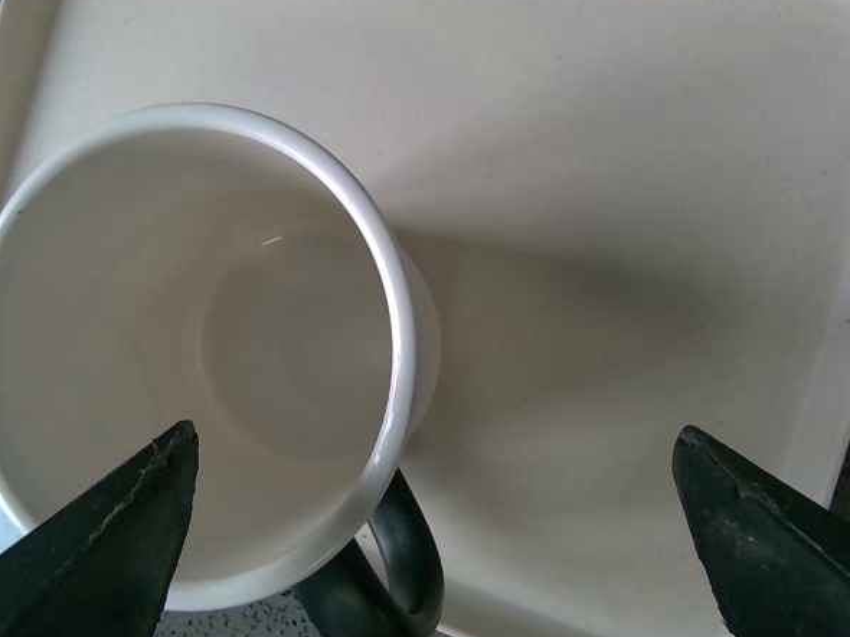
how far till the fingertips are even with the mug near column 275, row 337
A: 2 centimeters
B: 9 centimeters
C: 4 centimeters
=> B
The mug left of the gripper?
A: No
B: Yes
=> B
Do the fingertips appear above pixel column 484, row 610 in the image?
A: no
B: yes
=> B
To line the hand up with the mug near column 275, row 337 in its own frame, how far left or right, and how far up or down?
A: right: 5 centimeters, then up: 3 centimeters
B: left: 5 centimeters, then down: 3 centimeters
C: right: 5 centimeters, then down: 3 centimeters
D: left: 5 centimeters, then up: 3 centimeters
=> B
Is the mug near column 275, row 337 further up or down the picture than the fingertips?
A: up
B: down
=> A
